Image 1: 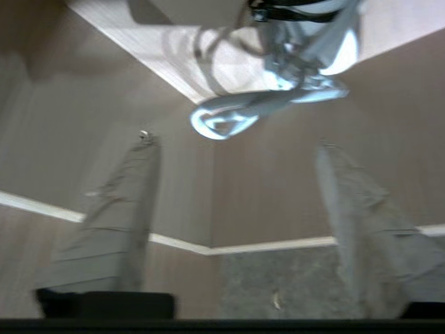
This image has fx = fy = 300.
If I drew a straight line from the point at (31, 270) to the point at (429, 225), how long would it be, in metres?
approximately 0.207 m
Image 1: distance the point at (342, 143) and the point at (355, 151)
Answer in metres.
approximately 0.012 m
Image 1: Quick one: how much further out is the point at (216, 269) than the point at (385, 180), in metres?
approximately 0.058 m
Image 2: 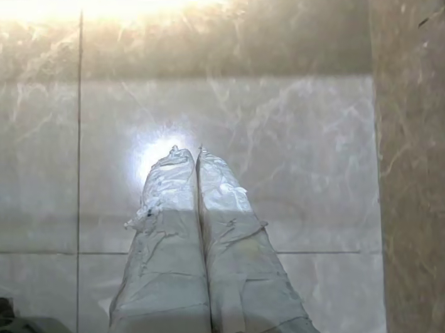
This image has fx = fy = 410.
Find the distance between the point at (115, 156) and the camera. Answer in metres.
approximately 0.753 m
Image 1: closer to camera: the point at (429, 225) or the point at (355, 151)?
the point at (429, 225)
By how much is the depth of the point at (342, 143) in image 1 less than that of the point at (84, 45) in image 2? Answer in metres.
0.563 m
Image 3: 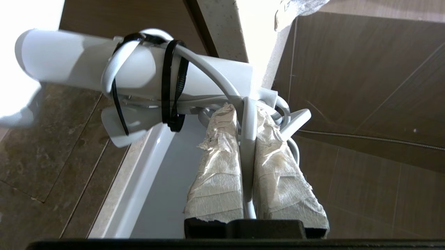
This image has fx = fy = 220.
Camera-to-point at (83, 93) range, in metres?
approximately 0.565 m
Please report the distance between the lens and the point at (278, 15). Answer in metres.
approximately 0.319 m
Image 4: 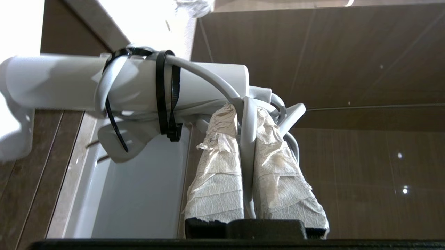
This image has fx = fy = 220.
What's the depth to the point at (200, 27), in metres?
approximately 0.632 m
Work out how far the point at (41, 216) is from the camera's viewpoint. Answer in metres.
approximately 0.484 m
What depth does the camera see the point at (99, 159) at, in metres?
approximately 0.572 m
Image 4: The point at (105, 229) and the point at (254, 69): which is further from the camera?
the point at (254, 69)
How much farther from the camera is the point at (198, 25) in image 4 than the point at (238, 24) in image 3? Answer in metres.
0.415 m
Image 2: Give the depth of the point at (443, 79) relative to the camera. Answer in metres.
approximately 0.630 m
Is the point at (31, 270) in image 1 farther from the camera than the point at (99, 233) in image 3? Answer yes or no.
no
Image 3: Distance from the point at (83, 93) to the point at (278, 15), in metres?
approximately 0.507 m
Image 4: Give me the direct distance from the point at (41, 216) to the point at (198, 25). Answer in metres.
approximately 0.600 m
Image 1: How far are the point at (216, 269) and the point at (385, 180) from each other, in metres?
approximately 0.141 m
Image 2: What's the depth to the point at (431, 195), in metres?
approximately 0.659 m
